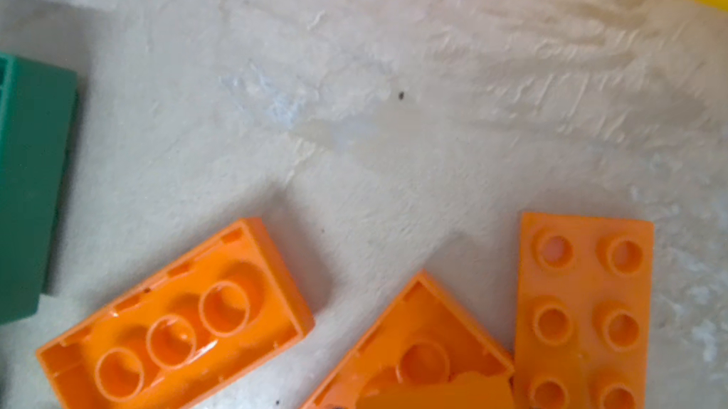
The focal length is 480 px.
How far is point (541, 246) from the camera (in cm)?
11.7
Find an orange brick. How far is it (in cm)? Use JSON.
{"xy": [583, 301], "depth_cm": 11.7}
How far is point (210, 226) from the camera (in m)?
0.133
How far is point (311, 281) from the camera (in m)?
0.131
